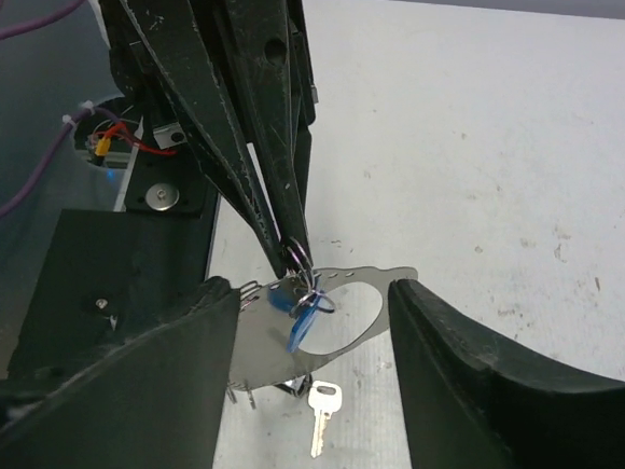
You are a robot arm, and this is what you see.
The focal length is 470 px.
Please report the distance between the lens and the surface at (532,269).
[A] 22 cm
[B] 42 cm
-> B
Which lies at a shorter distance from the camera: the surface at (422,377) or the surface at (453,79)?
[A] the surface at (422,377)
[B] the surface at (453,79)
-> A
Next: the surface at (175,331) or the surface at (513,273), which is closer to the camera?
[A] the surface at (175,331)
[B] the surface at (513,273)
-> A
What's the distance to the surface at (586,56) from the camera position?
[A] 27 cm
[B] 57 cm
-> B
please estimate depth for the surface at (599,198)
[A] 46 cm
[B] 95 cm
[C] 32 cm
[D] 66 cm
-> A
